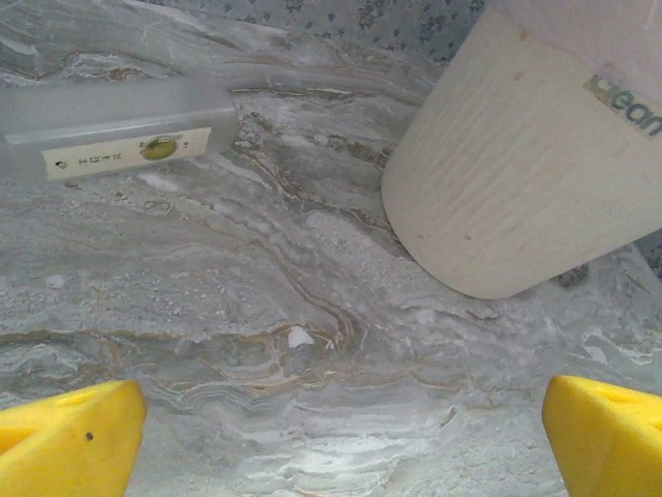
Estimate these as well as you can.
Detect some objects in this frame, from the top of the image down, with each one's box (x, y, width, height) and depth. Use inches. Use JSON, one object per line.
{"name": "white plastic trash bin", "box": [383, 0, 279, 299], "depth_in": 11.1}
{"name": "clear plastic box", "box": [0, 75, 239, 108], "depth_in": 11.0}

